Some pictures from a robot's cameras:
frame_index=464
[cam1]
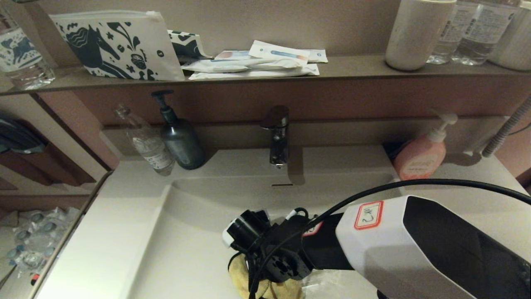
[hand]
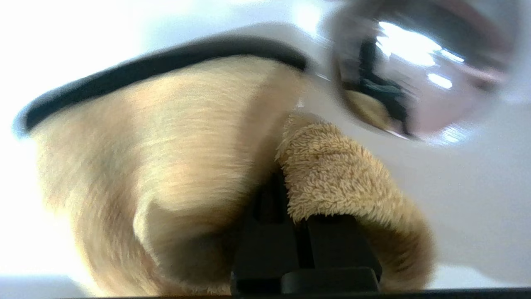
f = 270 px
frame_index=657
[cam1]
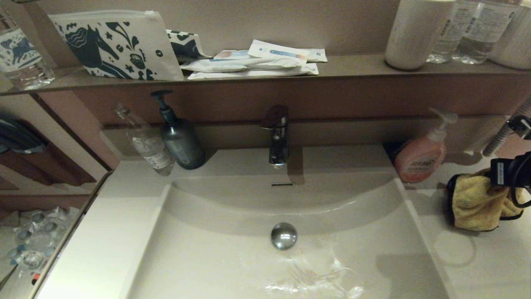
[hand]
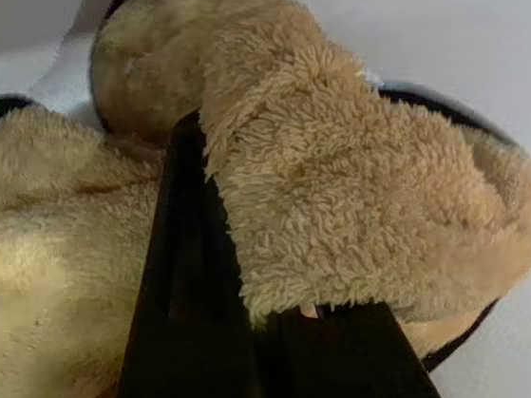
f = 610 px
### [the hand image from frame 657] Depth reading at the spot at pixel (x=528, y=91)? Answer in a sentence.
As far as I can tell, the spot at pixel (x=528, y=91) is 250 millimetres from the camera.

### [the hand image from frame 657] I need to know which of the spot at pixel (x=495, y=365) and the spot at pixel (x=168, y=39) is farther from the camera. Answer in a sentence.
Between the spot at pixel (x=495, y=365) and the spot at pixel (x=168, y=39), the one lying at greater depth is the spot at pixel (x=495, y=365).

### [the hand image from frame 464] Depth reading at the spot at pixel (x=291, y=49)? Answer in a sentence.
The spot at pixel (x=291, y=49) appears at a camera distance of 118 millimetres.

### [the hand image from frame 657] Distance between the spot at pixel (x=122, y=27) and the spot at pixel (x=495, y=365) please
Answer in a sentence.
Measured point to point, the spot at pixel (x=122, y=27) and the spot at pixel (x=495, y=365) are 202 millimetres apart.

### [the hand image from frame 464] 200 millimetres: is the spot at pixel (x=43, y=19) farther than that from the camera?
no

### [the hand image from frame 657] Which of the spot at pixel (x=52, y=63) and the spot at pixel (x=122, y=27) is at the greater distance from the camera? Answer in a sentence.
Out of the spot at pixel (x=52, y=63) and the spot at pixel (x=122, y=27), the one further from the camera is the spot at pixel (x=52, y=63).

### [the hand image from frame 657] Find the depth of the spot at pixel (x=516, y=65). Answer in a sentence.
The range from the camera to the spot at pixel (x=516, y=65) is 248 millimetres.

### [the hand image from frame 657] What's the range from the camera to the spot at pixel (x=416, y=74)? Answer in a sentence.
The estimated depth of the spot at pixel (x=416, y=74) from the camera is 243 millimetres.

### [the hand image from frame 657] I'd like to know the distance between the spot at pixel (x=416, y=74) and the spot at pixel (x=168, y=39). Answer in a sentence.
A string stretched from the spot at pixel (x=416, y=74) to the spot at pixel (x=168, y=39) would measure 127 millimetres.

